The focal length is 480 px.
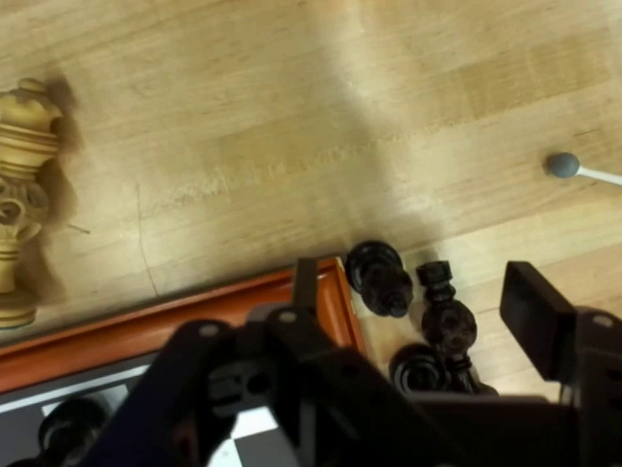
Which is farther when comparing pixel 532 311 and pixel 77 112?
pixel 77 112

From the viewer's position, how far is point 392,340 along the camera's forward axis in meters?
0.240

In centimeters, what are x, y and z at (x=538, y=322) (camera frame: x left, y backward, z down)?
(-6.9, -14.1, 2.7)

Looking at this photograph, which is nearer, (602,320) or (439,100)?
(602,320)

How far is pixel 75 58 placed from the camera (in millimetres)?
223

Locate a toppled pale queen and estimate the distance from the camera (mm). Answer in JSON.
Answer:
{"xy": [7, 211], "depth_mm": 210}

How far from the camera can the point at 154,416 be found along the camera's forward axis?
8.7 centimetres

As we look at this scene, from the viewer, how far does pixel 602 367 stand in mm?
93

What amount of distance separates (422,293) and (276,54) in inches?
5.31

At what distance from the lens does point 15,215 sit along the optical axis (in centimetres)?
21.0

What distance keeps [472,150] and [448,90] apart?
0.031m

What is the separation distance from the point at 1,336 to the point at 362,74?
217mm

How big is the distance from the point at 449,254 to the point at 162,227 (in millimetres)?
141

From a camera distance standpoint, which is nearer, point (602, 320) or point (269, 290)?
point (602, 320)

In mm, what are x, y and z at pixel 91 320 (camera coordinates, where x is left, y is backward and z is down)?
(108, -239, 43)

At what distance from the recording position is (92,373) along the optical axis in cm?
22.5

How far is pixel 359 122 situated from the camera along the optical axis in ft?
0.741

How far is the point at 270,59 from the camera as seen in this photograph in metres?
0.222
